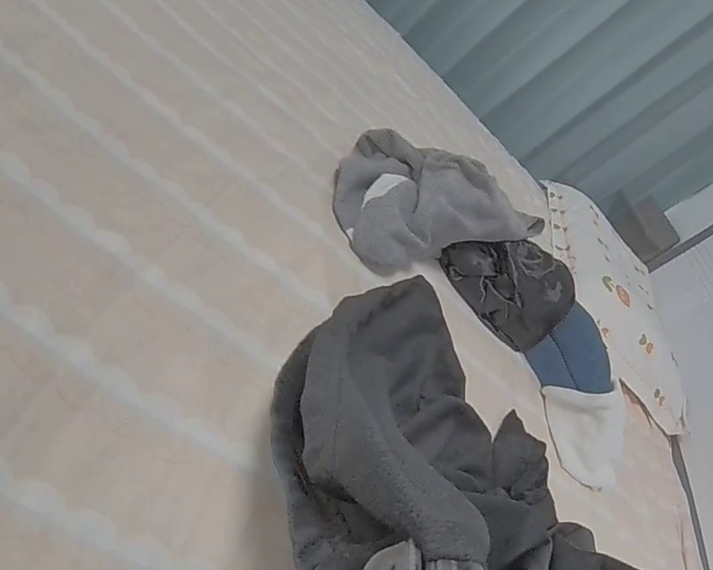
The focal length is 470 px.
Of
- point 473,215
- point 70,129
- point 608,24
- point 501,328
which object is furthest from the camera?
point 608,24

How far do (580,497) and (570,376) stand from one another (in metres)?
0.15

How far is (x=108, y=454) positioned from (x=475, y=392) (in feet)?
1.16

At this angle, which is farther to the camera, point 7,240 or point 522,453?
point 522,453

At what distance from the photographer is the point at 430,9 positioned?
4.611 ft

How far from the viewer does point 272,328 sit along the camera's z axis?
340 mm

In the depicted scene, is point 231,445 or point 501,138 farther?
point 501,138

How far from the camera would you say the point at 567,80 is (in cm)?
139.7

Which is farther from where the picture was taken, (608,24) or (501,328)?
(608,24)

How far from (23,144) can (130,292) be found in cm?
12.8

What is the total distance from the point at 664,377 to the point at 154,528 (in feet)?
3.16

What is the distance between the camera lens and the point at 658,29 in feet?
3.95

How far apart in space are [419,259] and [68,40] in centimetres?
41.4

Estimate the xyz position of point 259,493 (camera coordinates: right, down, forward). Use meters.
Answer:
(-0.060, 0.122, 0.260)

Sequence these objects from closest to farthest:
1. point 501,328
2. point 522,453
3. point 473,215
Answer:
point 522,453 < point 473,215 < point 501,328

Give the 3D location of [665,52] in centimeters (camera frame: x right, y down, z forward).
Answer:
(98.7, -78.8, 123.9)

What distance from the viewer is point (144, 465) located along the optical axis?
0.743 feet

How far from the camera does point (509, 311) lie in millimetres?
553

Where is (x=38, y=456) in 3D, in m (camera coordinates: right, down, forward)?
(-0.155, 0.079, 0.194)

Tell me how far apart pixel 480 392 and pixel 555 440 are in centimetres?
14.2

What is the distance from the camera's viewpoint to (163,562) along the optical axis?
0.666 ft

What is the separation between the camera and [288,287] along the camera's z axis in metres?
0.37

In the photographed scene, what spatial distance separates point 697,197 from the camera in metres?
1.41
